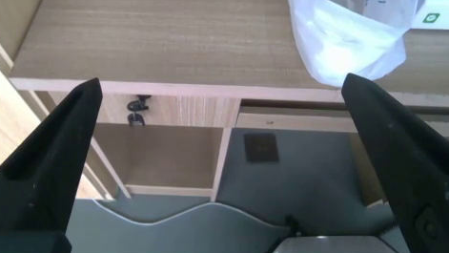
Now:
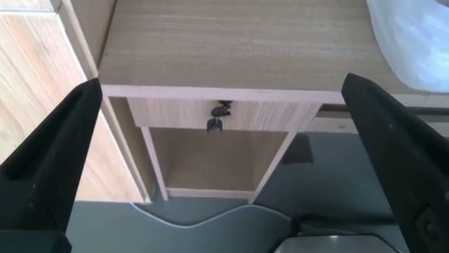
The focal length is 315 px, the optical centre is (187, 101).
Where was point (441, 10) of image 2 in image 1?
[330, 6]
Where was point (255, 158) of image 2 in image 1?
[213, 155]
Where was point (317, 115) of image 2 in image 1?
[241, 110]
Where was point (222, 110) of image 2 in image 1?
[138, 104]
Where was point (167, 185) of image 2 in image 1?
[125, 182]
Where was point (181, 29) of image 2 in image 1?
[102, 24]
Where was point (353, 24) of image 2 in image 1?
[274, 20]
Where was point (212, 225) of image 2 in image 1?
[173, 223]
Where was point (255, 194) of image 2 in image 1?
[214, 191]
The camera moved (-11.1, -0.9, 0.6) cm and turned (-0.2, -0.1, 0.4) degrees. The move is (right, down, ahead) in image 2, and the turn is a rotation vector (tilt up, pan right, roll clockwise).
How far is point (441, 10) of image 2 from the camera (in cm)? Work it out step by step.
Same point in image 1: (330, 6)
Lens distortion: too large to triangulate
Estimated depth ≈ 30.7 cm
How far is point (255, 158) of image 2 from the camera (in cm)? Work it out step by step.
Same point in image 1: (213, 155)
Lens distortion: small
With the camera's turn undone = (213, 155) rotated by (0.2, 0.1, -0.4) degrees = (214, 154)
Disparity in x = 214 - 255 = -41 px
Pixels from centre = 214 - 187 = 27 px
Depth = (focal length × move right - pixels from centre × move ahead) / disparity = (315 × (-11.1) - 27 × 0.6) / (-41) = (-3496.5 - 16.2) / (-41) = -3512.7 / (-41) = 85.7 cm
